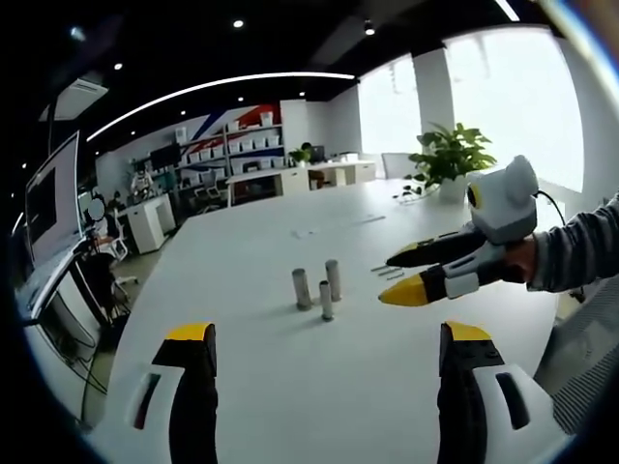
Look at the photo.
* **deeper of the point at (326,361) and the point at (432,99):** The point at (432,99)
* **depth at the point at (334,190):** 3.6 ft
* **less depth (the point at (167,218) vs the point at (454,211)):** The point at (454,211)
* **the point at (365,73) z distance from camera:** 10.9 ft
